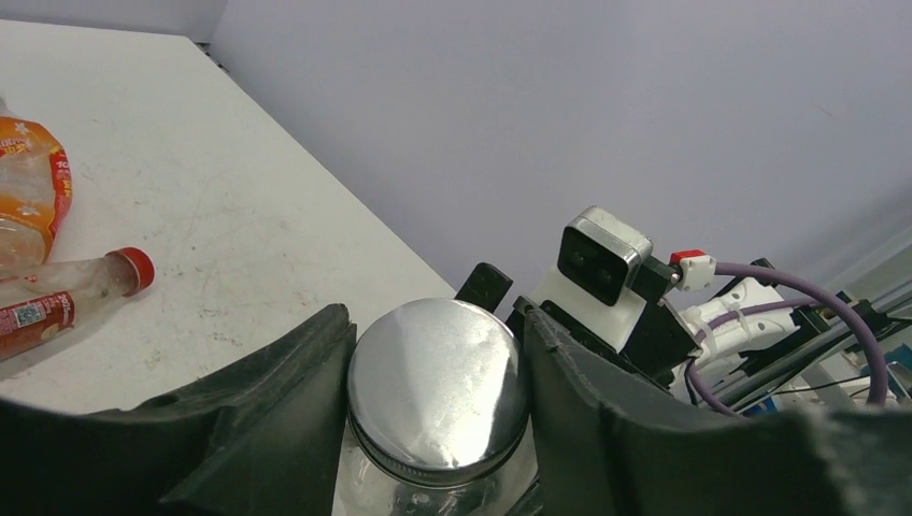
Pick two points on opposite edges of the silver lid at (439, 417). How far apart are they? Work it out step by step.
Physical span ≈ 5.1 cm
Edges: (431, 299), (444, 485)
Span in pixels = √((444 − 431)² + (485 − 299)²) = 186 px
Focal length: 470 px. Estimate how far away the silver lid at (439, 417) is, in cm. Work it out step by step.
Depth = focal length × physical span ÷ span in pixels = 470 × 5.1 ÷ 186 = 12.9 cm
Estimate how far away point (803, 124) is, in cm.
63.3
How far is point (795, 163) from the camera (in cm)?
65.3
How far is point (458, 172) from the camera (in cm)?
76.2
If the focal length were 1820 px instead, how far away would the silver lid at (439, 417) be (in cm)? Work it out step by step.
Depth = focal length × physical span ÷ span in pixels = 1820 × 5.1 ÷ 186 = 49.9 cm
